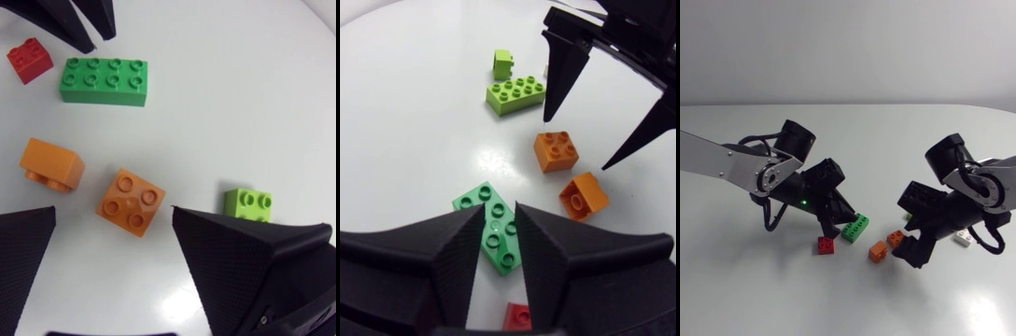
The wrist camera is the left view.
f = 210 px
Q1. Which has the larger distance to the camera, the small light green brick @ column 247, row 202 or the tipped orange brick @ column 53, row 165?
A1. The small light green brick

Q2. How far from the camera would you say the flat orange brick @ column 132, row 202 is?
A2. Around 4.8 inches

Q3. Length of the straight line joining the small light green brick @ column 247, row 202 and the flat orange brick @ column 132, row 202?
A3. Around 3.1 inches

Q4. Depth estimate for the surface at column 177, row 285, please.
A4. Around 5.3 inches

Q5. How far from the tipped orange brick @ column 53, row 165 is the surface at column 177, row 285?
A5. Around 4.5 inches

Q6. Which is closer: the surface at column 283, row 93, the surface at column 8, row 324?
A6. The surface at column 8, row 324

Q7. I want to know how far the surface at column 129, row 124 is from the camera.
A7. Around 6.0 inches

